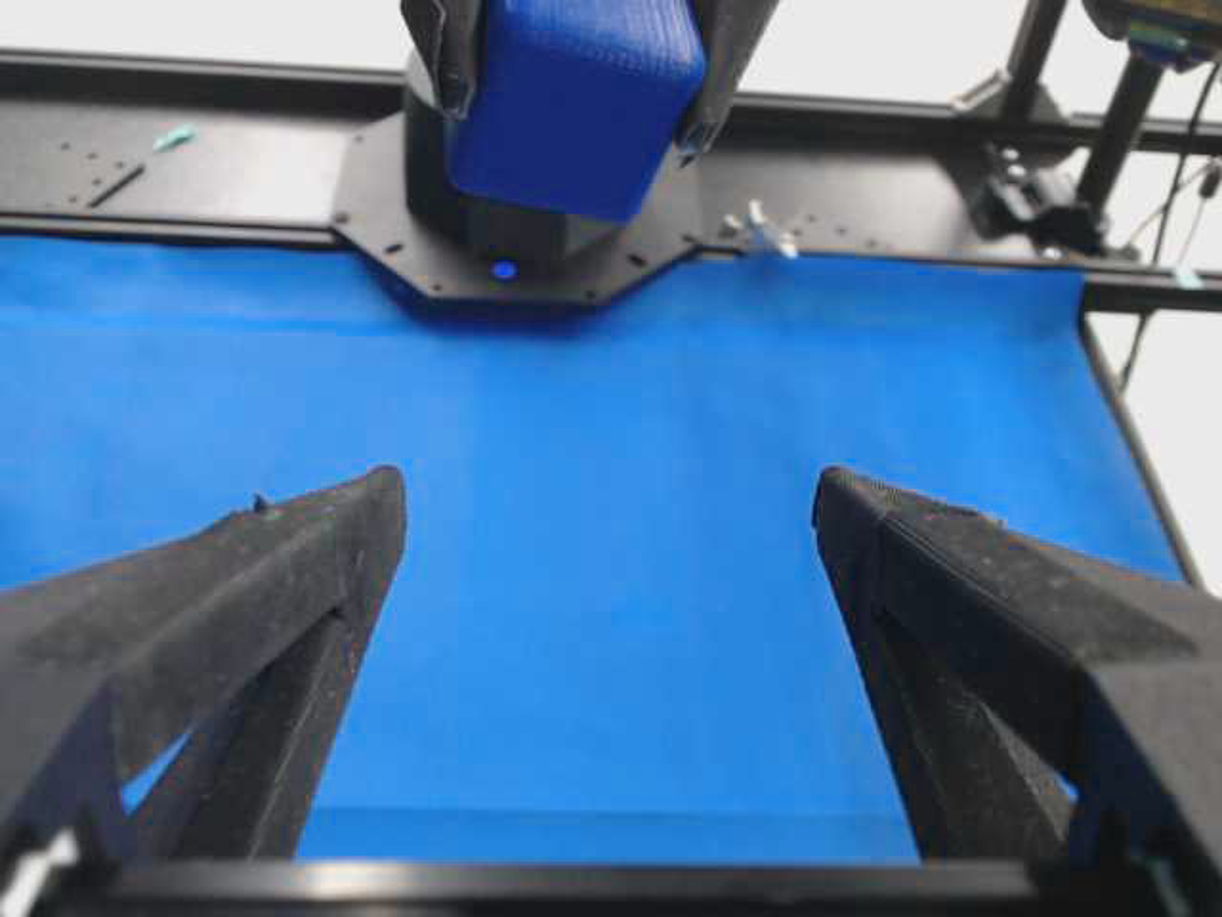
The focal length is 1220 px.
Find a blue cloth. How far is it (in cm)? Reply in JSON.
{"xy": [608, 677], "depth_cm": 50.1}
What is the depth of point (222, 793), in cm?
12.7
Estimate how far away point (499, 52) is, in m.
0.35
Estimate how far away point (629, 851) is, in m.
0.45
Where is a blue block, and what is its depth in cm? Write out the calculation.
Location: (592, 81)
Edge pixels: (482, 83), (680, 115)
Size in pixels = sqrt((680 - 482)**2 + (115 - 83)**2) = 201 px
True size ~ 6.0 cm
Depth = focal length * true size / size in pixels = 1220 * 6.0 / 201 = 36.4 cm
